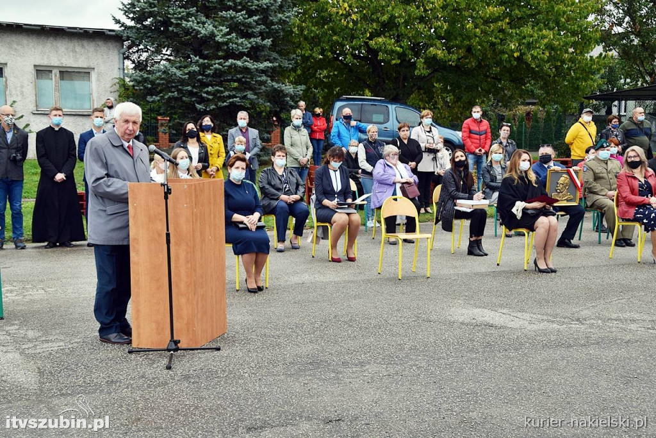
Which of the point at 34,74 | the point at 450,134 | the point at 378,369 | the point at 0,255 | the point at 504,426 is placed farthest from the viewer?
the point at 34,74

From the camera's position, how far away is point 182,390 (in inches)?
206

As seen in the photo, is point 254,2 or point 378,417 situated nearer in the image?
point 378,417

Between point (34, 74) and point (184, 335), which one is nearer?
point (184, 335)

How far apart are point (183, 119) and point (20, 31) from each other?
6.59 m

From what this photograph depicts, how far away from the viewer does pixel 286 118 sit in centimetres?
2345

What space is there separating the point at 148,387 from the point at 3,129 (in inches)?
297

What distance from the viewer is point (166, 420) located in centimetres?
470

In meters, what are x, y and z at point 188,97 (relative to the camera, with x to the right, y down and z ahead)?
(-3.94, -3.43, 21.59)

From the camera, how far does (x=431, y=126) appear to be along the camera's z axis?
51.4 feet

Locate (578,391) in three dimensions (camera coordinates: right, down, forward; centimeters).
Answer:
(172, 118, 526)

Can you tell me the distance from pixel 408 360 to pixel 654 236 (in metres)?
6.30

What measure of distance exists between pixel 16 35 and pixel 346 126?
1351 centimetres

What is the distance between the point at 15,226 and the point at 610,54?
967 inches

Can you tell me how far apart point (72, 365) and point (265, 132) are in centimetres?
1809

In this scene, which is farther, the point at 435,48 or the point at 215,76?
the point at 435,48

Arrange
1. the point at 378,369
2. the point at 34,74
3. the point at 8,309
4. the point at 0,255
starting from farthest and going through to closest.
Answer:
the point at 34,74 > the point at 0,255 > the point at 8,309 > the point at 378,369

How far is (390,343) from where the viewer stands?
6.47 meters

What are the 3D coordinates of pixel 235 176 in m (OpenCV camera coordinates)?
(-1.09, -0.50, 9.00)

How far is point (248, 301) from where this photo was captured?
8.21m

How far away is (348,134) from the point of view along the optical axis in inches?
629

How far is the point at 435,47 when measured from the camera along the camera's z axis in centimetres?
2572

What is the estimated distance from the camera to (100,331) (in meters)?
6.48
